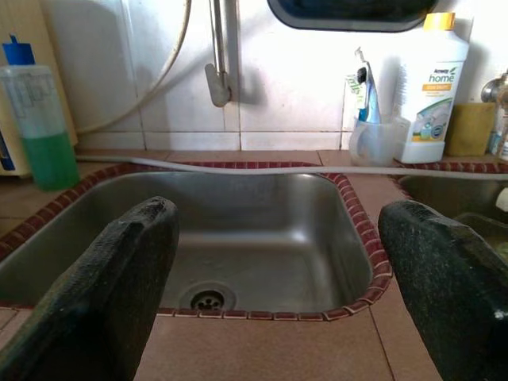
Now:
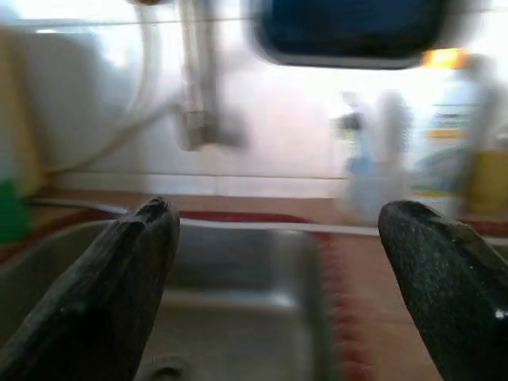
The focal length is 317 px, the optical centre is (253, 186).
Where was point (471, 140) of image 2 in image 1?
[456, 92]
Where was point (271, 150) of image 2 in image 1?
[285, 107]
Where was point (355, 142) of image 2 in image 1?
[364, 95]
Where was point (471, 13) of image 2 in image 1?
out of view
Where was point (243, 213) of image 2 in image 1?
[263, 163]
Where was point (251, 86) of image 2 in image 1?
[268, 48]
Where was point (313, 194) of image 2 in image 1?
[322, 146]
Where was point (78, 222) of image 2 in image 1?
[117, 174]
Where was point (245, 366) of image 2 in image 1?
[273, 286]
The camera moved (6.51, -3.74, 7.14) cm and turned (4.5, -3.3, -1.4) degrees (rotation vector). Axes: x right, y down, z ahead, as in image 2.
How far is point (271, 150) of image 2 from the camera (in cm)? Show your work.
Same point in image 1: (285, 107)
Lens distortion: small
Corrected for the turn = (285, 107) rotated by (-4.5, 3.3, 1.4) degrees = (305, 134)
Disparity in x = 305 - 271 = 34 px
Pixels from centre = 305 - 253 = 52 px
Depth = (focal length × move right - pixels from centre × move ahead) / disparity = (317 × 6.51 - 52 × 7.14) / 34 = (2063.67 - 371.28) / 34 = 1692.39 / 34 = 49.8 cm
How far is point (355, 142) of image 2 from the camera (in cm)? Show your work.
Same point in image 1: (364, 95)
Lens distortion: small
Corrected for the turn = (364, 95) rotated by (-4.5, 3.3, 1.4) degrees = (385, 123)
Disparity in x = 385 - 355 = 30 px
Pixels from centre = 385 - 253 = 132 px
Depth = (focal length × move right - pixels from centre × move ahead) / disparity = (317 × 6.51 - 132 × 7.14) / 30 = (2063.67 - 942.48) / 30 = 1121.19 / 30 = 37.4 cm
